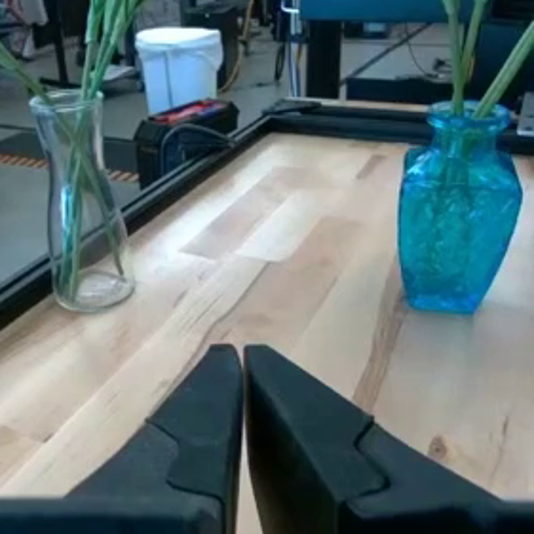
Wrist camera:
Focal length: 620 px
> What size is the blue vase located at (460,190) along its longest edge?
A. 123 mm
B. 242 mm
A
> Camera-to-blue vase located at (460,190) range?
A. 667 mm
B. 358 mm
B
